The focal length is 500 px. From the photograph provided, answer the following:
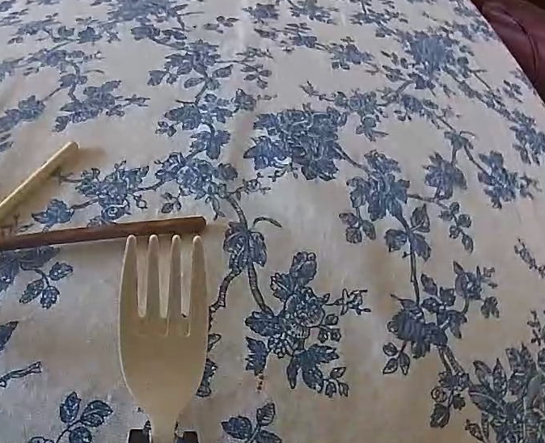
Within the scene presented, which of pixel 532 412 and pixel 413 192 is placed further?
pixel 413 192

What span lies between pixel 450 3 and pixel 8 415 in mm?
570

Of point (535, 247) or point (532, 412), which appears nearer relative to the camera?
point (532, 412)

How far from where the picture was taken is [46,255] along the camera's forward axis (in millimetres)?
184

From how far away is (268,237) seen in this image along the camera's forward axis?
0.675 feet

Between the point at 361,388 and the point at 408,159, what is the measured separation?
0.14m

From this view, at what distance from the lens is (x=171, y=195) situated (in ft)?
0.71

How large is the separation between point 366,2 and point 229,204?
12.93 inches

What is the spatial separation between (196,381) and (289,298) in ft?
0.21

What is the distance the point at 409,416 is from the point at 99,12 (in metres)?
0.36

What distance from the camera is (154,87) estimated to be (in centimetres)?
28.1

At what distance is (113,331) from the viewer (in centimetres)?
16.4

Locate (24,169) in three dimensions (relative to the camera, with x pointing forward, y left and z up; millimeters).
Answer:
(220, 117, 29)

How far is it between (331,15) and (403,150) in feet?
0.63

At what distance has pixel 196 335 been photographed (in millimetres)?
139

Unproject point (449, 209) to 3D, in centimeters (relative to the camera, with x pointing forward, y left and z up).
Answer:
(23.9, -8.9, 0.9)

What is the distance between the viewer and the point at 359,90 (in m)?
0.31

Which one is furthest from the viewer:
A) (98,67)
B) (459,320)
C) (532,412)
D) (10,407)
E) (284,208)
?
(98,67)

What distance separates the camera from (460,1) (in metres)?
0.53

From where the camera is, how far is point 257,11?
1.264ft

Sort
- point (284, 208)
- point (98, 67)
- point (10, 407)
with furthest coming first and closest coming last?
point (98, 67) → point (284, 208) → point (10, 407)

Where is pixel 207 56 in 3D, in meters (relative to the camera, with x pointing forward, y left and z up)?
(0.315, 0.038, 0.109)

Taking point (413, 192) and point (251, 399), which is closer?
point (251, 399)
